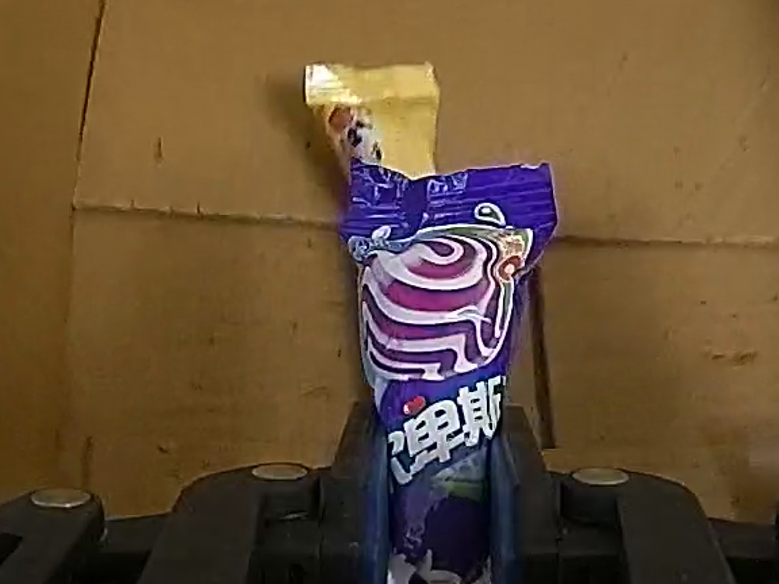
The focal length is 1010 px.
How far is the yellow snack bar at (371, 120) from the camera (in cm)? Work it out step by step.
Physical span ≈ 3.3 cm
Edges: (318, 120), (437, 120)
Span in pixels = 437 − 318 = 119 px
Distance from the camera = focal length × physical span ÷ span in pixels = 1010 × 3.3 ÷ 119 = 28.0 cm
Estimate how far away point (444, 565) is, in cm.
13.0
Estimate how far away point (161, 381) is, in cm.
25.5
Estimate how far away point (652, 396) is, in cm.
28.2
